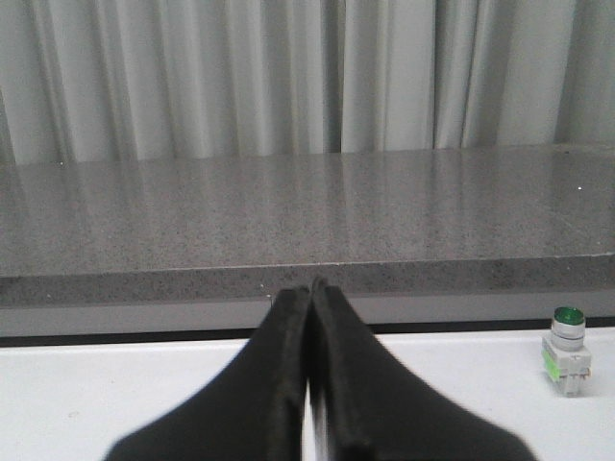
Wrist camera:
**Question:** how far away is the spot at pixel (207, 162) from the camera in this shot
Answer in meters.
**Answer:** Its depth is about 1.093 m.

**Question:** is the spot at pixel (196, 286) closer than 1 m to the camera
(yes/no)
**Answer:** yes

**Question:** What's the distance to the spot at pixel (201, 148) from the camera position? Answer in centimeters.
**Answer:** 112.0 cm or so.

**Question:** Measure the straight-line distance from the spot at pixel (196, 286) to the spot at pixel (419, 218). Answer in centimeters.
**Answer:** Roughly 31.3 cm in a straight line.

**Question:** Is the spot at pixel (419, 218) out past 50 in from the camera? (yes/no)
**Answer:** no

